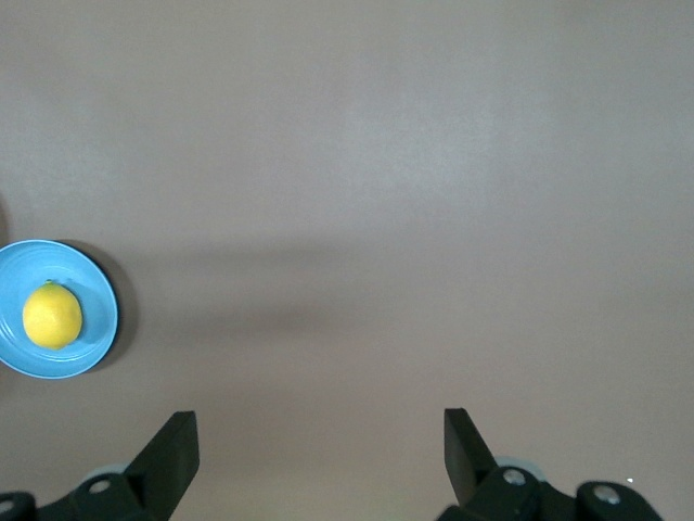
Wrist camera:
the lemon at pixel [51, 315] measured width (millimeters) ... 78
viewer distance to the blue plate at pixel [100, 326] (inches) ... 23.1
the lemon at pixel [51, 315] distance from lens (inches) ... 21.2
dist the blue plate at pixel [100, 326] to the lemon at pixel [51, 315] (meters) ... 0.063
